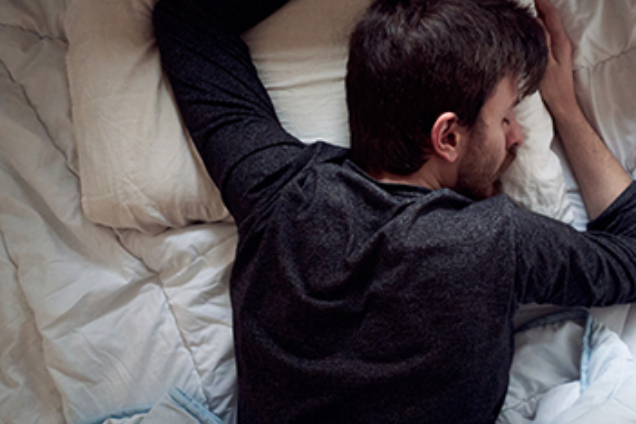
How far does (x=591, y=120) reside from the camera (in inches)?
38.7

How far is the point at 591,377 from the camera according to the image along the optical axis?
33.5 inches

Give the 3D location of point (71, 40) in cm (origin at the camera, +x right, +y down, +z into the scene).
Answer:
(-34, -24, 99)

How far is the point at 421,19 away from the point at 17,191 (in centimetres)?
61

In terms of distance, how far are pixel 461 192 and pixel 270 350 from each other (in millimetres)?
321

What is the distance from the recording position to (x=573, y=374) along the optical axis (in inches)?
35.8

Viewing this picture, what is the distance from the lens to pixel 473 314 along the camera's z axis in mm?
768

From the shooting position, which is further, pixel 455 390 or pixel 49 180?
pixel 49 180

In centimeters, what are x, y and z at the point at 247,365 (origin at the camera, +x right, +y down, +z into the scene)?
(-9, 20, 87)

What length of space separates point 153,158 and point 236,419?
380mm

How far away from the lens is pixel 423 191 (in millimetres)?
829

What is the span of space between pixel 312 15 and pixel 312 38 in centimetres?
3

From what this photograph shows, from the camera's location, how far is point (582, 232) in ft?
2.83

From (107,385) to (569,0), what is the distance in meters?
0.87

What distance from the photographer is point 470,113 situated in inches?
32.2

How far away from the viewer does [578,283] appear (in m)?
0.82

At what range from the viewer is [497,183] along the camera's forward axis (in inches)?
36.6

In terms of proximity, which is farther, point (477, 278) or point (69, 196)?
point (69, 196)

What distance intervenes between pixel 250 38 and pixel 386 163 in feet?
0.97

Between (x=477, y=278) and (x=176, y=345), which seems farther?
(x=176, y=345)

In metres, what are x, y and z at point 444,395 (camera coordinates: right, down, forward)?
(0.15, 0.22, 0.79)
